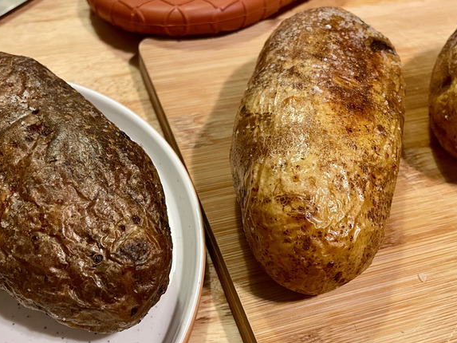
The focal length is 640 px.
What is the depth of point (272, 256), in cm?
27.3
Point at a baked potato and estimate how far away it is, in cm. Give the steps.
Position in the image: (319, 148)
Endpoints: (305, 292), (333, 9)
Span in pixels = √((333 - 305)² + (292 - 9)²) = 284 px
Real span ≈ 12.3 cm
Depth = focal length × real span / span in pixels = 640 × 12.3 / 284 = 27.7 cm
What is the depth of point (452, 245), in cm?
31.7
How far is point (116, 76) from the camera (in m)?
0.40
